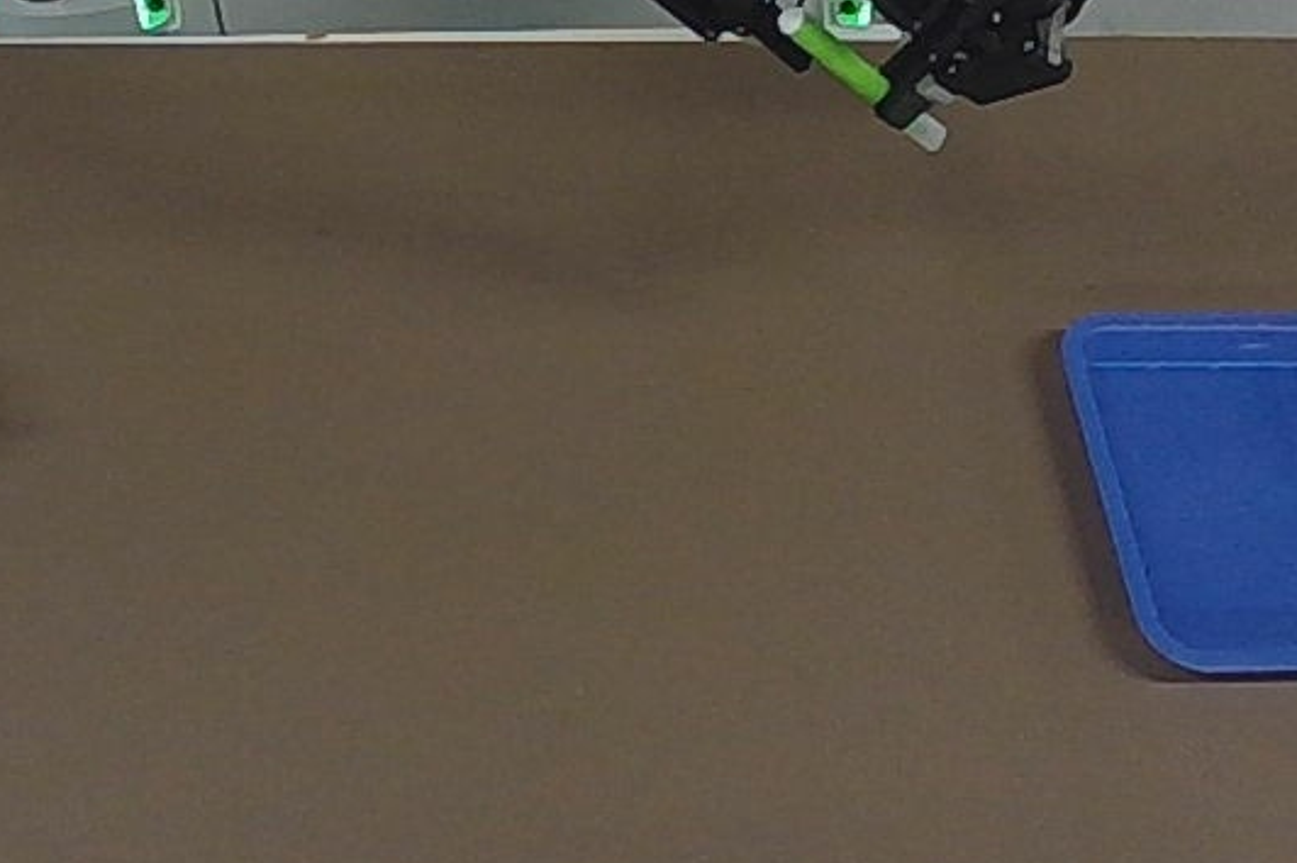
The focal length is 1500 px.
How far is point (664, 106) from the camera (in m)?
1.203
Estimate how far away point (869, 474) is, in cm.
101.2
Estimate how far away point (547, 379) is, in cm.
104.9
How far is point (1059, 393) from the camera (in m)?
1.035
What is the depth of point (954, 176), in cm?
116.6
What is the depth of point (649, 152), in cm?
117.4
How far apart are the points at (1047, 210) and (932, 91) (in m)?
0.397
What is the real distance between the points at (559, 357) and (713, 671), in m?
0.253
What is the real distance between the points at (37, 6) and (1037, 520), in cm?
93.1
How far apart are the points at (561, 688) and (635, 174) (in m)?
0.424
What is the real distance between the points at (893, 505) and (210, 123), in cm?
59.8
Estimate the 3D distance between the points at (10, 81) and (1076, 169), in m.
0.849
